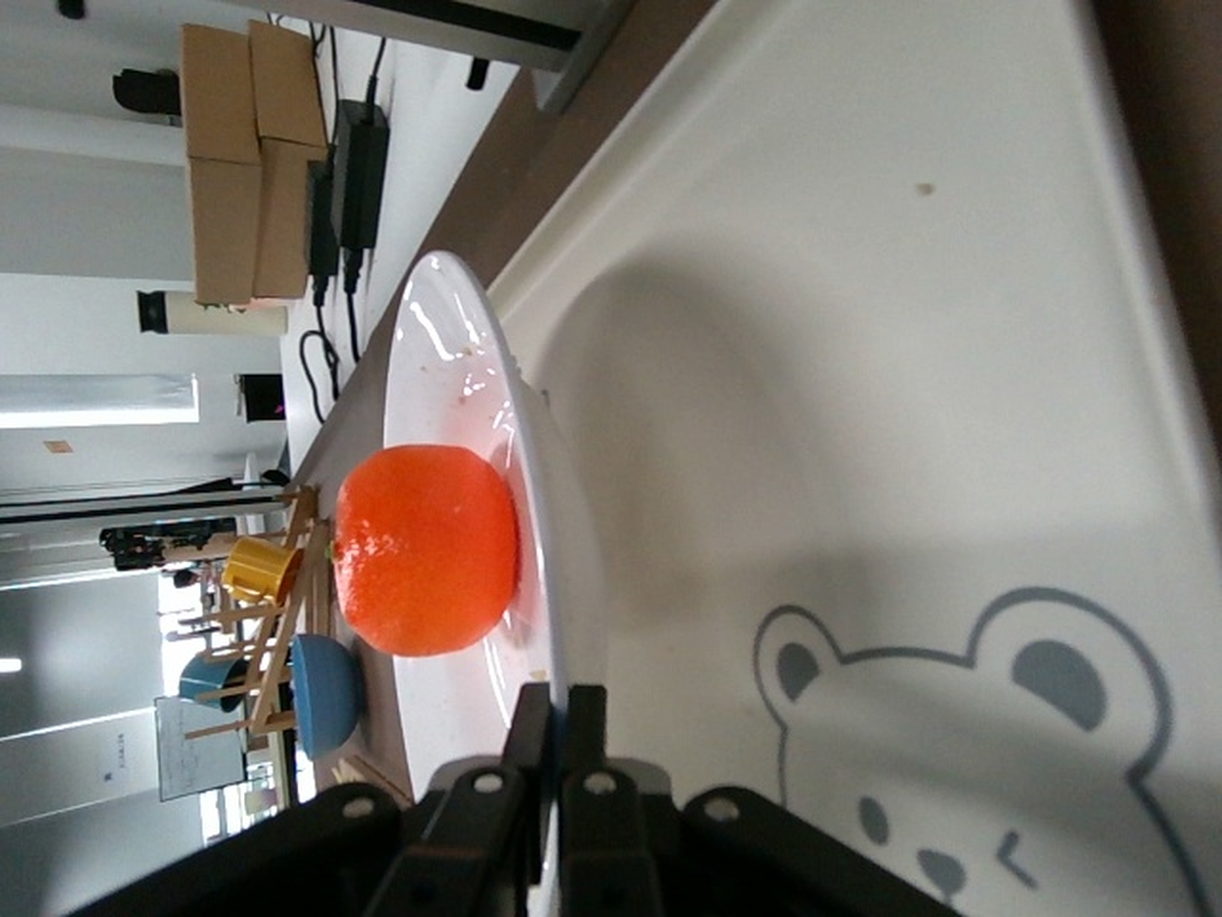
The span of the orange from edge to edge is 2.3 inches.
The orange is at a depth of 9.1 inches.
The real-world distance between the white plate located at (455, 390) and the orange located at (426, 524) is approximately 2.5 inches.
